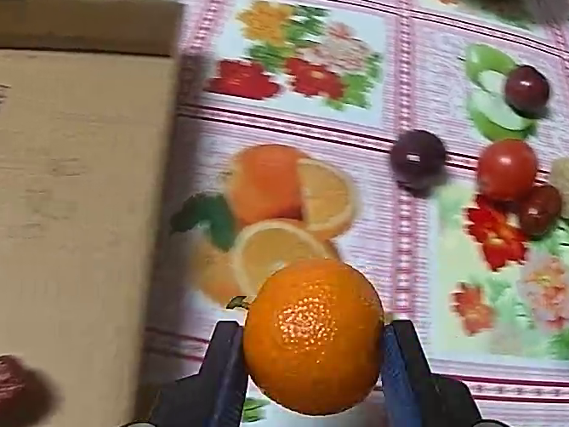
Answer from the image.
**Question:** in the picture, is the tomato at (506, 170) down or up relative to the orange at (312, 327)? Answer in JSON.
**Answer:** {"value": "up"}

**Question:** To get the tomato at (506, 170) to the horizontal middle of the wrist-camera image, which way does it need to be moved sideways? Answer in JSON.
**Answer:** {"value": "left"}

**Question:** Robot gripper fingers open to 4.8 centimeters: is the orange at (312, 327) narrow enough to fit between them? Answer in JSON.
**Answer:** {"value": true}

**Question:** which way does the tomato at (506, 170) need to move to get to the orange at (312, 327)? left or right? Answer in JSON.
**Answer:** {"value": "left"}

